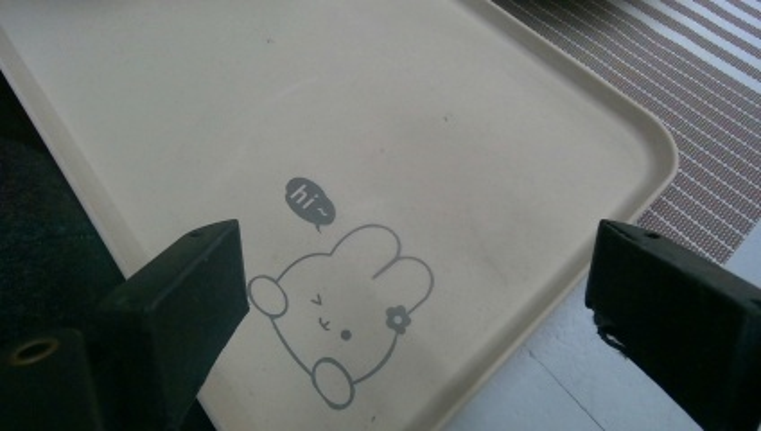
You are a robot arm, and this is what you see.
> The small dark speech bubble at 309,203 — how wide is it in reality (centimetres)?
Approximately 1.8 cm.
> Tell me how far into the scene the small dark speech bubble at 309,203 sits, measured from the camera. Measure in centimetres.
About 19.8 cm.
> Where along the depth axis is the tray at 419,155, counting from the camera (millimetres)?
It's roughly 215 mm from the lens.
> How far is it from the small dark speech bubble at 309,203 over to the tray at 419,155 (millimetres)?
I'd say 65 mm.
